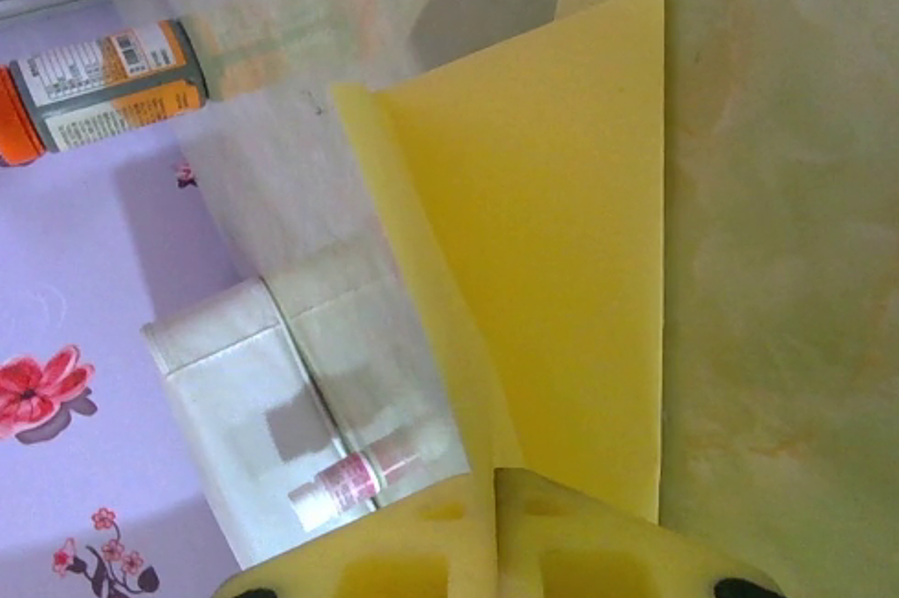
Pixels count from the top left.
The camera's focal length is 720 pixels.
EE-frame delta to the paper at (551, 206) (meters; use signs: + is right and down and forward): +0.008, -0.030, +0.028
